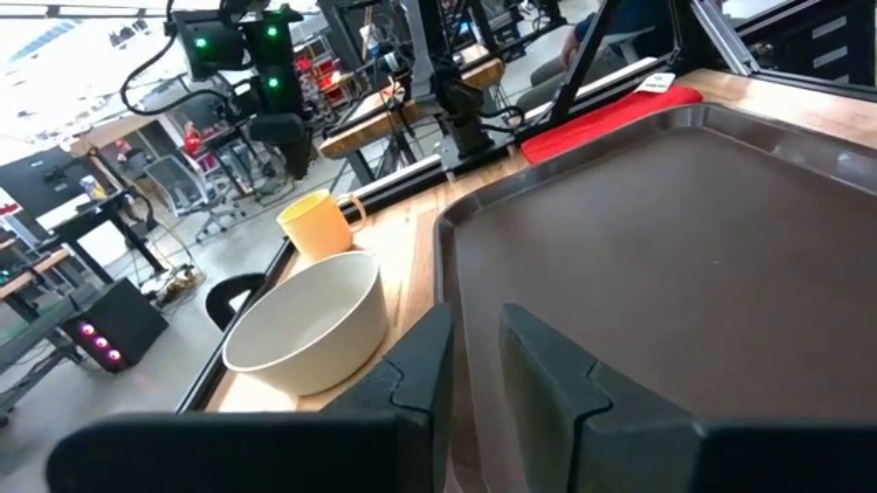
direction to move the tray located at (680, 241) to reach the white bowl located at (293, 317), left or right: left
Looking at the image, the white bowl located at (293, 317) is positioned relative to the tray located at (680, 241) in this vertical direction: down.
